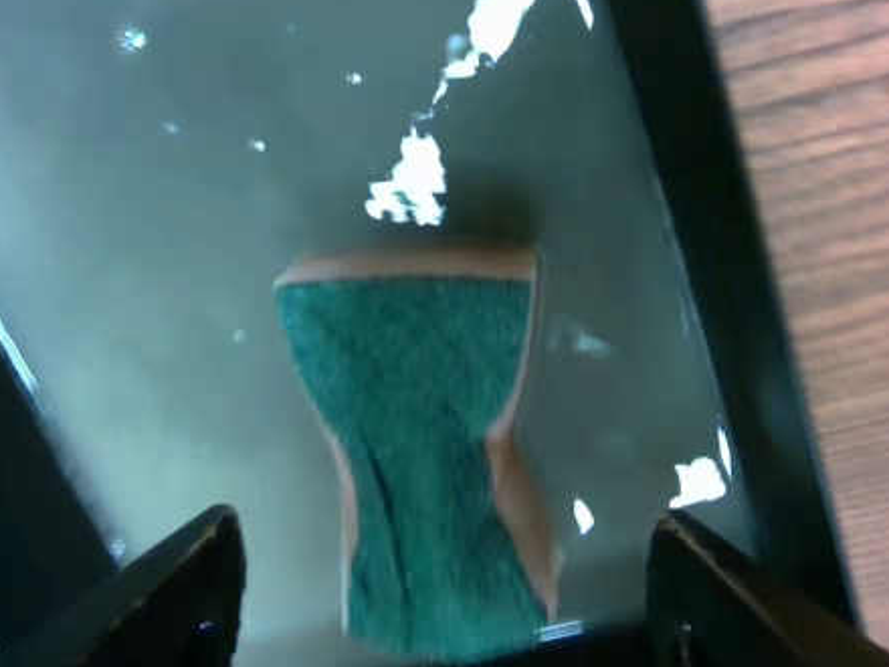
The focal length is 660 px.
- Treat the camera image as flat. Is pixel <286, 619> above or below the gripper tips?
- Below.
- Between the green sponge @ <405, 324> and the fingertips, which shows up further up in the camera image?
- The green sponge @ <405, 324>.
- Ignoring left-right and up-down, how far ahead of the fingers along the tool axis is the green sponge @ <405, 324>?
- 0.046 meters.
